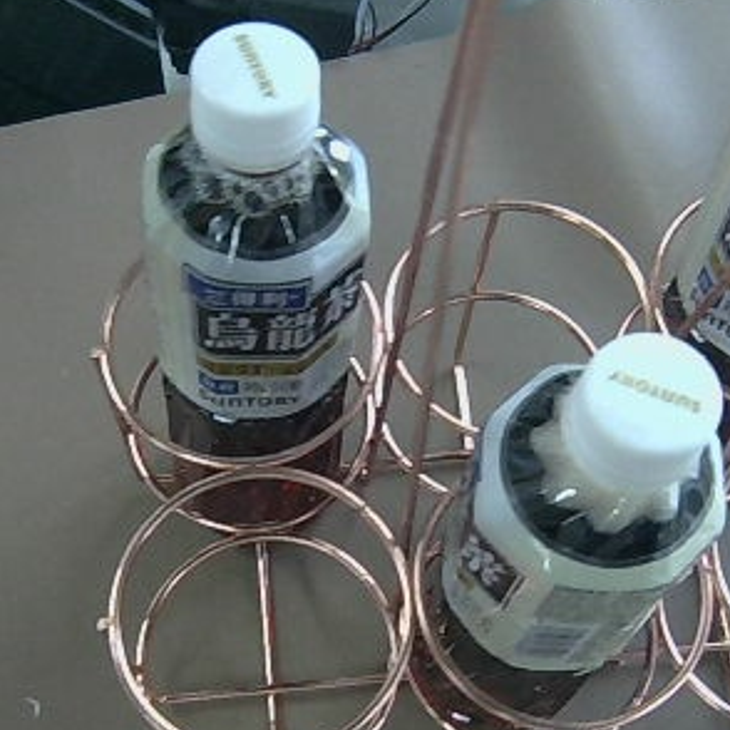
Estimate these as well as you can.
Determine the physical width of the cap seen at (x=252, y=73). (Unit: cm) Answer in JSON.
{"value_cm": 3.0}
What distance is the cap seen at (x=252, y=73) from the camera at? (Unit: cm) Answer in JSON.
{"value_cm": 27.3}
